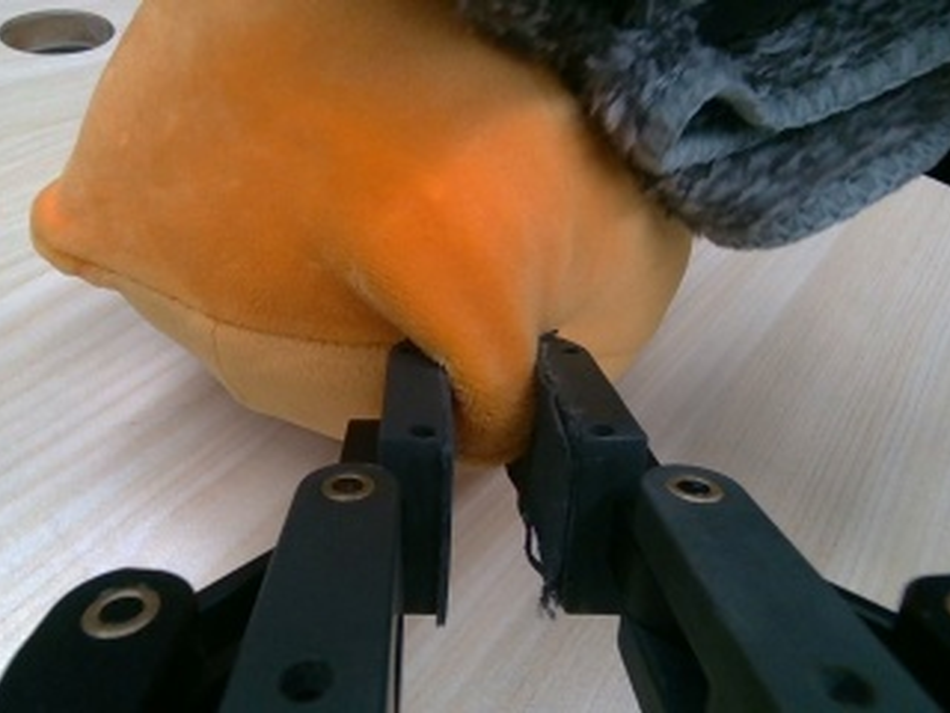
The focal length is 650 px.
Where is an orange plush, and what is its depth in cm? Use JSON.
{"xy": [342, 188], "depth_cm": 10.1}
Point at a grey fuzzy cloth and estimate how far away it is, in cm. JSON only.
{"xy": [776, 111], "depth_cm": 9.6}
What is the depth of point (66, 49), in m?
0.310
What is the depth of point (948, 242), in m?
0.280
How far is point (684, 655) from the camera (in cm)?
6.7
